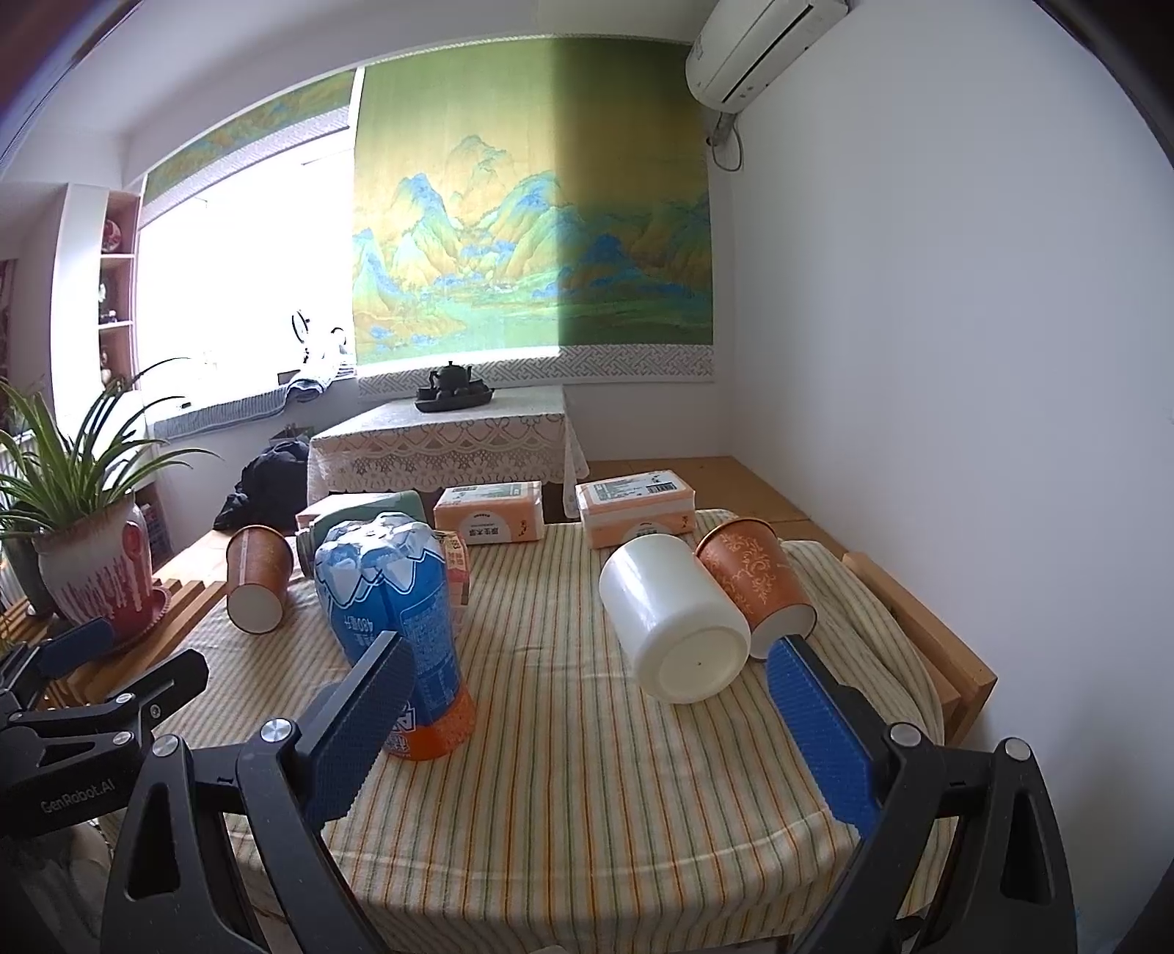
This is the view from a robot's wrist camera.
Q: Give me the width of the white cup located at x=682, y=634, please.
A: 6.6 cm
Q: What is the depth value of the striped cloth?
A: 18.4 cm
